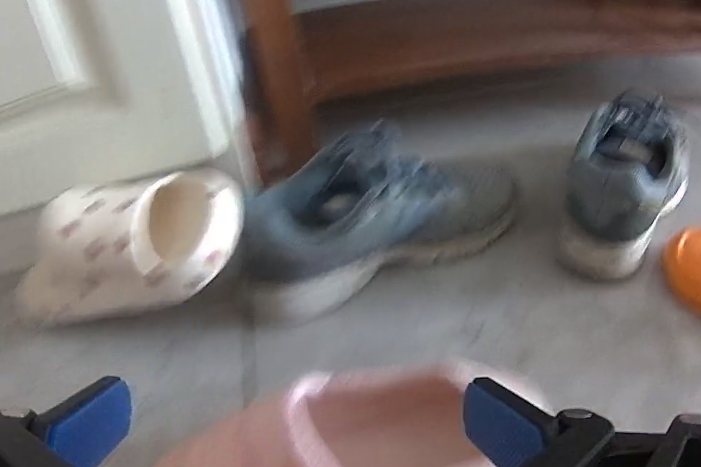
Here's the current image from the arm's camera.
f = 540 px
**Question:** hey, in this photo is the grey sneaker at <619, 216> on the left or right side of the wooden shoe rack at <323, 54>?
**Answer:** right

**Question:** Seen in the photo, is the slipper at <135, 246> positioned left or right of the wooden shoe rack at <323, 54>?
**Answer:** left

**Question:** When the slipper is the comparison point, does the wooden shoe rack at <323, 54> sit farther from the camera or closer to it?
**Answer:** farther

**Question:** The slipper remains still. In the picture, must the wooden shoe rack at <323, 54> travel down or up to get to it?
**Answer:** down

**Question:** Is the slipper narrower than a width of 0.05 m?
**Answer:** no

